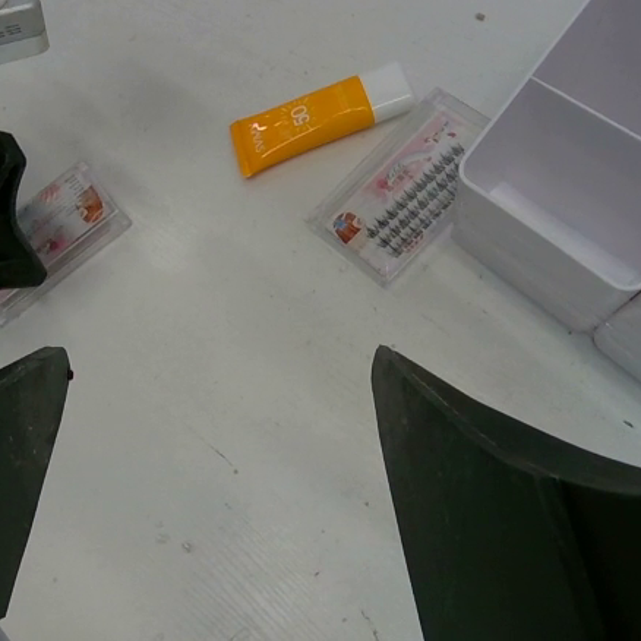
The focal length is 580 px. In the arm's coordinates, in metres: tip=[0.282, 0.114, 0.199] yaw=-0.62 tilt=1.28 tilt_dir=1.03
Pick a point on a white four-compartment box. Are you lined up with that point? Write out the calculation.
White four-compartment box: pixel (586, 190)
Spot straight below the gripper: (310, 450)
Offset right in the picture ≈ 0.148 m
Offset up in the picture ≈ 0.117 m
Picture right, in the arm's axes = (cos(yaw), sin(yaw)) = (cos(-0.62), sin(-0.62)) = (0.814, -0.581)
Picture up, in the arm's axes = (-sin(yaw), cos(yaw)) = (0.581, 0.814)
Move = offset right * picture right + offset up * picture up = 0.148 * (0.814, -0.581) + 0.117 * (0.581, 0.814) = (0.188, 0.009) m
Target = tip + move = (0.282, 0.114) + (0.188, 0.009) = (0.470, 0.123) m
Distance to move = sqrt(0.188^2 + 0.009^2) = 0.188 m
Lined up (within 0.02 m)? 0.188 >= 0.02, so no
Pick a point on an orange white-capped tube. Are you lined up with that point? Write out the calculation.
Orange white-capped tube: pixel (378, 95)
Spot straight below the gripper: (310, 450)
Offset right in the picture ≈ 0.053 m
Offset up in the picture ≈ 0.208 m
Picture right, in the arm's axes = (cos(yaw), sin(yaw)) = (cos(-0.62), sin(-0.62)) = (0.814, -0.581)
Picture up, in the arm's axes = (-sin(yaw), cos(yaw)) = (0.581, 0.814)
Move = offset right * picture right + offset up * picture up = 0.053 * (0.814, -0.581) + 0.208 * (0.581, 0.814) = (0.164, 0.139) m
Target = tip + move = (0.282, 0.114) + (0.164, 0.139) = (0.446, 0.253) m
Distance to move = sqrt(0.164^2 + 0.139^2) = 0.215 m
Lined up (within 0.02 m)? 0.215 >= 0.02, so no
